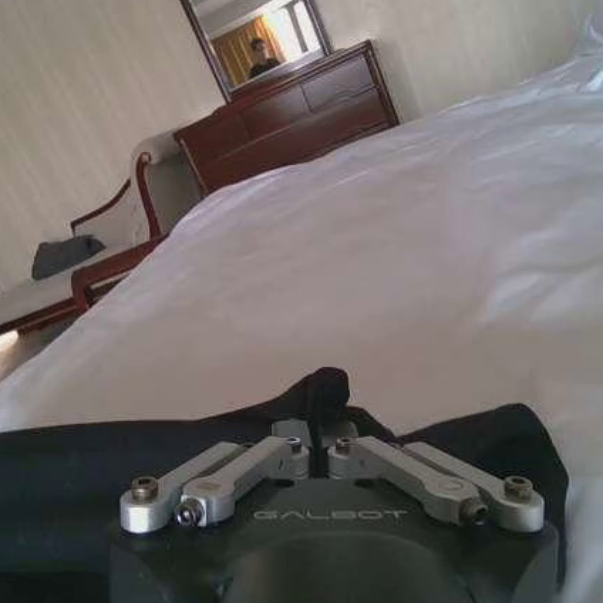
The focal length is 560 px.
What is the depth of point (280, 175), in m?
1.428
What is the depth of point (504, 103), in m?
1.131
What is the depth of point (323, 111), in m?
2.897
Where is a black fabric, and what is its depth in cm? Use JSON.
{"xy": [54, 256], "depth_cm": 365.7}
